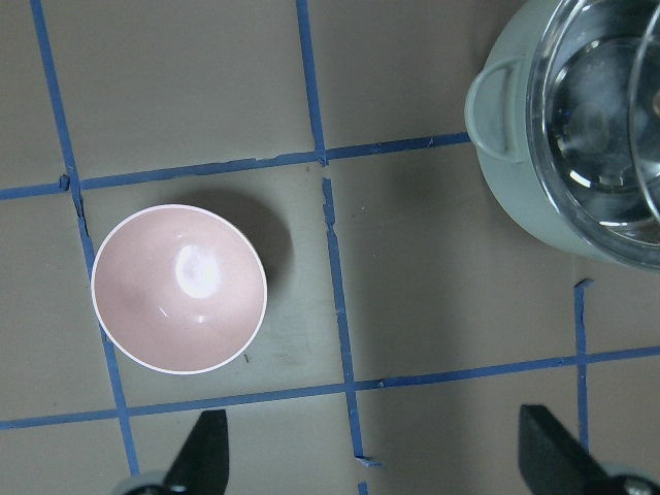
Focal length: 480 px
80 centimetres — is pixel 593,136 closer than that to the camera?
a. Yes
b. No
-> a
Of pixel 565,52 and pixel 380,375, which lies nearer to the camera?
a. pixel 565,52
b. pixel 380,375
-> a
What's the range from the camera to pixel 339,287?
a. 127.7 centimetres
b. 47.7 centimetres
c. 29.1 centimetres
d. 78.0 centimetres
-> b
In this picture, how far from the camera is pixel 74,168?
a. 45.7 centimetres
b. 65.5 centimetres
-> a
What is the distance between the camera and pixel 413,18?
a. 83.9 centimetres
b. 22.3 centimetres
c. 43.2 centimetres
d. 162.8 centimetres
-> c
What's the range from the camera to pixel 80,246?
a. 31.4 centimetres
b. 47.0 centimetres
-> b
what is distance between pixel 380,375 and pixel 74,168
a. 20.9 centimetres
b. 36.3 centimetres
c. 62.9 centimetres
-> b
